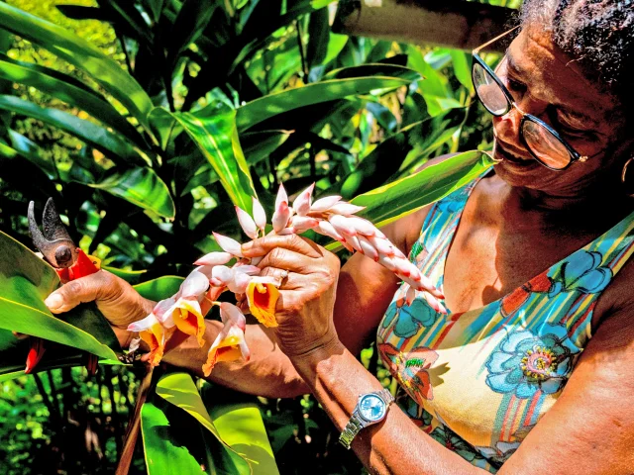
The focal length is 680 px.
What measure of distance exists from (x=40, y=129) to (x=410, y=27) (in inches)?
28.1

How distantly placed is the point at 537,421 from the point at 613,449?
126 millimetres

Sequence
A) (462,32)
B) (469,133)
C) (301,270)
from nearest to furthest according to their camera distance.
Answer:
(301,270) < (462,32) < (469,133)

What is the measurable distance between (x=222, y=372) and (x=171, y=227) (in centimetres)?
38

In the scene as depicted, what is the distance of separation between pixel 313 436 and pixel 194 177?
0.75 m

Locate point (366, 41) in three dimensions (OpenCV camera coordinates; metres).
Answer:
(0.12, -0.48, 1.66)

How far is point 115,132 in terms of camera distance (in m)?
1.08

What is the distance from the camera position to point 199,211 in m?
1.37

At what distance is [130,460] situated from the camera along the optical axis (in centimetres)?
72

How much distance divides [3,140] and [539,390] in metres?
0.97

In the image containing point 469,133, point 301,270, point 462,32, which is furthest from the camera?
point 469,133

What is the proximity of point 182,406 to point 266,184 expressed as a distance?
0.86 meters

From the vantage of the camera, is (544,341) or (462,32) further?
(462,32)

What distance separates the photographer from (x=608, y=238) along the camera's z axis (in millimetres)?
881

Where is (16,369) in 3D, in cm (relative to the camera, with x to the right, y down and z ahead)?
(-33, 14, 73)

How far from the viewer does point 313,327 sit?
0.79m

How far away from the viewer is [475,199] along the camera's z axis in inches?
41.6

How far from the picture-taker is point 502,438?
0.93 meters

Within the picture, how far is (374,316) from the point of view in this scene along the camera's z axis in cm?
110

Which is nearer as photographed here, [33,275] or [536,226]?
[33,275]

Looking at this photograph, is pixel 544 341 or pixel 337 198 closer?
pixel 337 198

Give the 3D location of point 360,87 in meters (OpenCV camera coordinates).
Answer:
(0.06, -0.22, 1.00)

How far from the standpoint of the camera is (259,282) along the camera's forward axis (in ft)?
2.15
